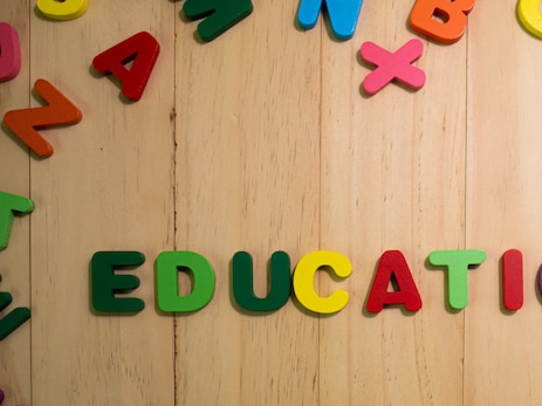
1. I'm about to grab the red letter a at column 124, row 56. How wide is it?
I'd say 27 millimeters.
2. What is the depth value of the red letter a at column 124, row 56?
Roughly 378 millimeters.
